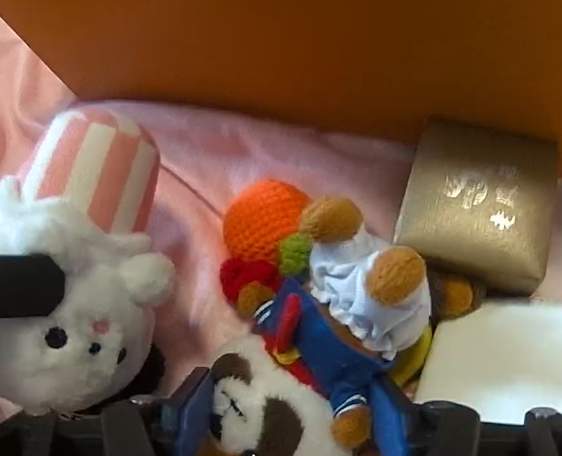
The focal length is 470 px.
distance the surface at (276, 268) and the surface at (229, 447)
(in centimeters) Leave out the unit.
7.2
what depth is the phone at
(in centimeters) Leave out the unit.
Phone not visible.
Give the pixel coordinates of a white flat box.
(500, 355)
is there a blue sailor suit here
Yes.
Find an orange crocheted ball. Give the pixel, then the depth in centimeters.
(265, 214), 18.5 cm
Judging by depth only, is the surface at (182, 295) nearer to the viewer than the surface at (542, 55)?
No.
